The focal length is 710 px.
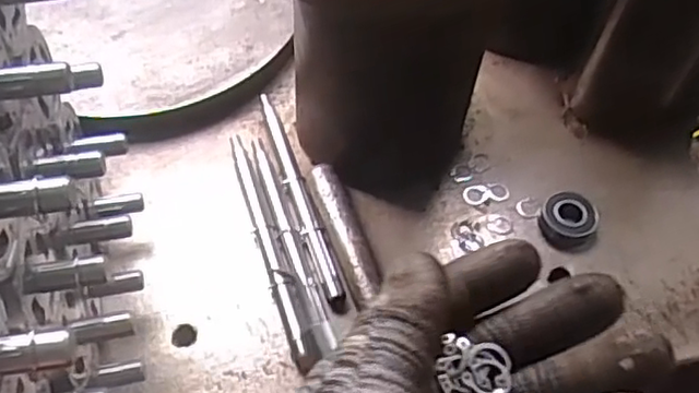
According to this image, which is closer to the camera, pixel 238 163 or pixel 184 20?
pixel 238 163

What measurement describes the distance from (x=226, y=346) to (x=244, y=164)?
124 mm

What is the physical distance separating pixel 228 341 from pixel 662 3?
31.5 cm

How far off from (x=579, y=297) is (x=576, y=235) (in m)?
0.214

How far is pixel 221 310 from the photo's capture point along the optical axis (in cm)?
41.1

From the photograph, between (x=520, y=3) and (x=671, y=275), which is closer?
(x=671, y=275)

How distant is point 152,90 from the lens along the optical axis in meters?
0.475

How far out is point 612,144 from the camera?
48.8 centimetres

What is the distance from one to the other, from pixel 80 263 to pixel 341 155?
206 mm

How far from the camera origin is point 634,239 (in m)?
0.451

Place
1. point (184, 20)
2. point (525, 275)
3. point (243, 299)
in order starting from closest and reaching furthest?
point (525, 275)
point (243, 299)
point (184, 20)

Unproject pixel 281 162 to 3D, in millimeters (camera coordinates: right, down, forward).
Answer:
(-45, -23, 463)

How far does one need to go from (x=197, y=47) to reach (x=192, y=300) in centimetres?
19.0

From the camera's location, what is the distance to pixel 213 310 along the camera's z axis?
0.410 m

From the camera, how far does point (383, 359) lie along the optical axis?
20.0 cm

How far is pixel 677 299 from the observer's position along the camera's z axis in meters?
0.428

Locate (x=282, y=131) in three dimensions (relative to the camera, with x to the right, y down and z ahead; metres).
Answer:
(-0.046, -0.044, 0.479)

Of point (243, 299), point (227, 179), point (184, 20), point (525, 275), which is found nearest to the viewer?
point (525, 275)

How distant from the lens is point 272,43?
1.650ft

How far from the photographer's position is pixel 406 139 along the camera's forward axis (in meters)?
0.429

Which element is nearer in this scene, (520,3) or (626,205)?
(626,205)

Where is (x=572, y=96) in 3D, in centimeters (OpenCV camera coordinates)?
(15.6, -7.0, 51.0)

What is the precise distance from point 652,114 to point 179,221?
316 mm
